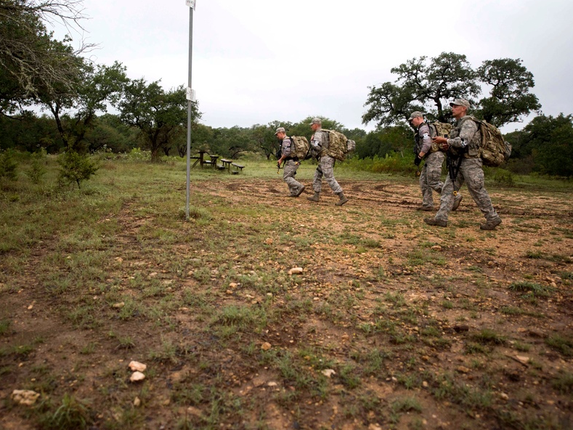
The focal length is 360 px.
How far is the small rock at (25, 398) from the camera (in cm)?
200.6
